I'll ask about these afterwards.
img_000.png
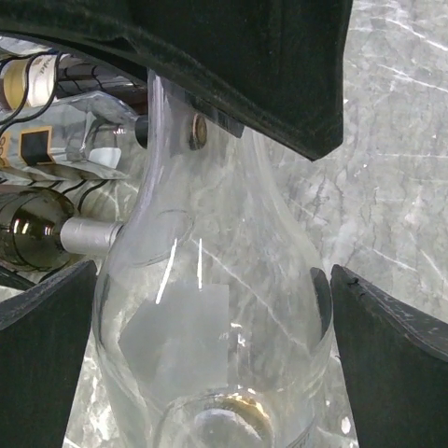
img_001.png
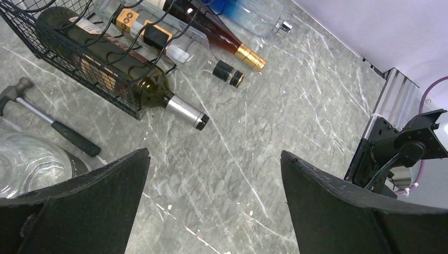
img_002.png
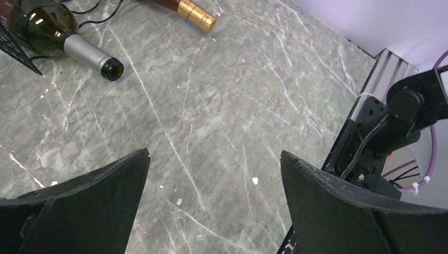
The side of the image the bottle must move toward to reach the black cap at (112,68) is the right.
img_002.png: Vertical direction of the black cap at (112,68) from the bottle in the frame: down
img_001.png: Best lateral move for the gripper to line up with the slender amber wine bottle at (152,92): left.
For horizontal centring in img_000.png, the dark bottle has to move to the right.
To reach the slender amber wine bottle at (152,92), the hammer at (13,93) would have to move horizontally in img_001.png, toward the right.
